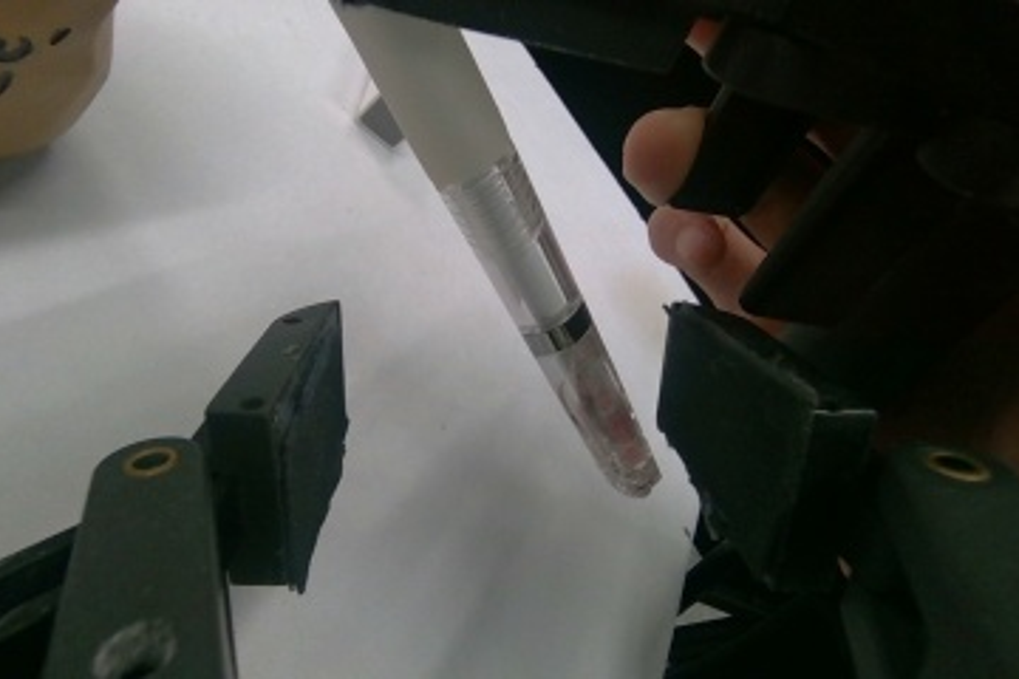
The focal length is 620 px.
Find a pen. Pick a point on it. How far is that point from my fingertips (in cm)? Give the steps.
Where the fingertips would meet: at (493, 380), depth ≈ 11.4 cm
Pen: at (414, 49), depth ≈ 6.6 cm
Forward = object depth − fingertip depth = 6.6 − 11.4 = -4.8 cm
Right of the fingertips ≈ -1.2 cm
Down from the fingertips ≈ -3.9 cm
Total distance = √(forward² + right² + down²) = √((-4.8)² + (-1.2)² + (-3.9)²) = 6.3 cm
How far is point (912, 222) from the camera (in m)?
0.078
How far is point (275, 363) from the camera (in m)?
0.083
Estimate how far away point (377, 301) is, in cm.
19.0
